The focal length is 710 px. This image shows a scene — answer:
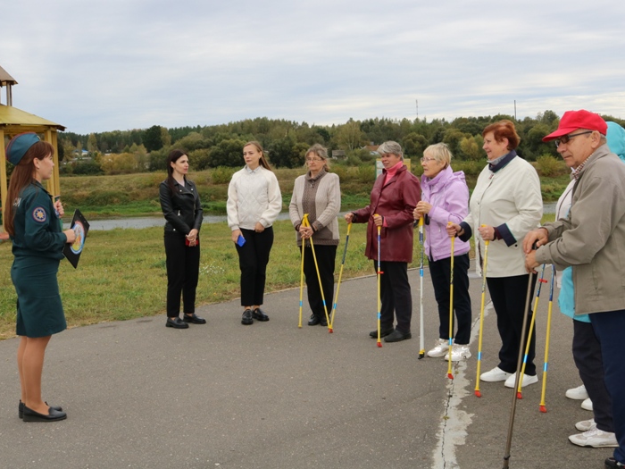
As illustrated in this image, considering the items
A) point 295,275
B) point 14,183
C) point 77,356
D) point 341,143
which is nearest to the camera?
point 14,183

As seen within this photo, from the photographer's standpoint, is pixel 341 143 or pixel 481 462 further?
pixel 341 143

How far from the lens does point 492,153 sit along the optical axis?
18.1 ft

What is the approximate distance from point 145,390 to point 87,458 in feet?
4.12

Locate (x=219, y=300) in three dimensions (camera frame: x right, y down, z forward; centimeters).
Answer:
(-119, 84, 911)

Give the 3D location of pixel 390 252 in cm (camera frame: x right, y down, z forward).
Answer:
(77, 18, 701)

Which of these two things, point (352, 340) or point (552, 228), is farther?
point (352, 340)

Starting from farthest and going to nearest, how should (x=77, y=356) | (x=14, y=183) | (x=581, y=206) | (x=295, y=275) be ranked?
(x=295, y=275) > (x=77, y=356) > (x=14, y=183) > (x=581, y=206)

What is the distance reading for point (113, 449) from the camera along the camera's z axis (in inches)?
175

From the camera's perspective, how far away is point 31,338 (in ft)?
16.1

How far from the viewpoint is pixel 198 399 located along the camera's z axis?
532 cm

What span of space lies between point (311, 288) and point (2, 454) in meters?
4.08

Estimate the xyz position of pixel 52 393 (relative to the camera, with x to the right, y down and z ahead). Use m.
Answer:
(-2.02, 1.23, 5.54)

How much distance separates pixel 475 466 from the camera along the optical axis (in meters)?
4.11

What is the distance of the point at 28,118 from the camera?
64.0 ft

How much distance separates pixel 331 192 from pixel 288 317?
152 cm

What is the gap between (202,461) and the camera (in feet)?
13.9

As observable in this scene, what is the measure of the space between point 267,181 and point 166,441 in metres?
3.99

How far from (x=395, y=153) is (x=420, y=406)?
2.79 meters

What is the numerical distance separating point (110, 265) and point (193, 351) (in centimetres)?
708

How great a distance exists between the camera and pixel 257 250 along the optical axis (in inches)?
319

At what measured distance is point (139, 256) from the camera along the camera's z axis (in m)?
14.5

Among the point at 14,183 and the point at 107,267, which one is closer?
the point at 14,183
